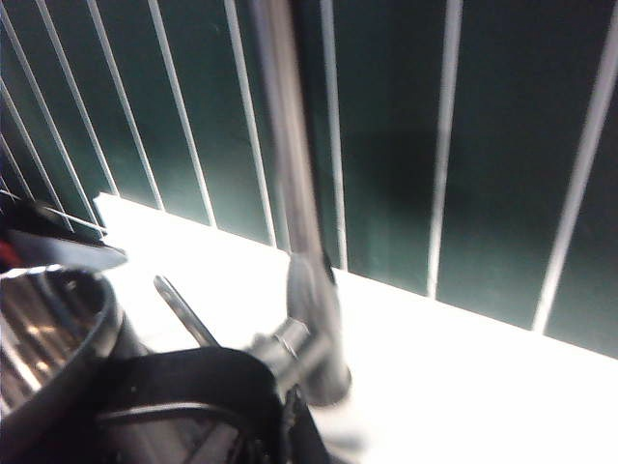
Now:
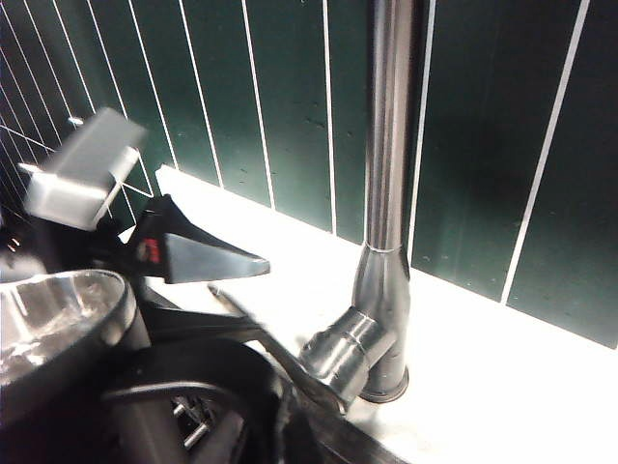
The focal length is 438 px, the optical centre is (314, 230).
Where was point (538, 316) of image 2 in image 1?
[463, 307]
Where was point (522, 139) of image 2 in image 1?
[425, 145]
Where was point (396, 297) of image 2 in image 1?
[325, 302]
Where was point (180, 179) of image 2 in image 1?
[120, 205]
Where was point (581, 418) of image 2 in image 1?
[514, 400]
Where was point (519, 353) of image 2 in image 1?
[451, 344]
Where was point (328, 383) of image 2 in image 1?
hidden
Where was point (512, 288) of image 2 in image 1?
[438, 283]
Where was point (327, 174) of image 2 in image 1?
[260, 190]
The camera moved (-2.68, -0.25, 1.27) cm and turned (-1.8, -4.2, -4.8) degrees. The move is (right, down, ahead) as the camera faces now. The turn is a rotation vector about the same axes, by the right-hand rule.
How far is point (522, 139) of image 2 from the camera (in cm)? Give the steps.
In image 1: (425, 145)
Lens distortion: small
Without the rotation = (425, 145) rotated by (1.8, 4.2, 4.8) degrees = (468, 140)
Parallax in x = 468 - 522 = -54 px
Pixels from centre = 468 - 314 = 154 px
Depth = (focal length * move right - pixels from centre * move ahead) / parallax = (438 * (-2.68) - 154 * 1.27) / (-54) = (-1173.84 - 195.58) / (-54) = -1369.42 / (-54) = 25.4 cm
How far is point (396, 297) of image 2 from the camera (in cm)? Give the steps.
In image 1: (325, 302)
Lens distortion: small
Without the rotation = (325, 302) rotated by (1.8, 4.2, 4.8) degrees = (352, 290)
Parallax in x = 352 - 396 = -44 px
Pixels from centre = 352 - 314 = 38 px
Depth = (focal length * move right - pixels from centre * move ahead) / parallax = (438 * (-2.68) - 38 * 1.27) / (-44) = (-1173.84 - 48.26) / (-44) = -1222.1 / (-44) = 27.8 cm
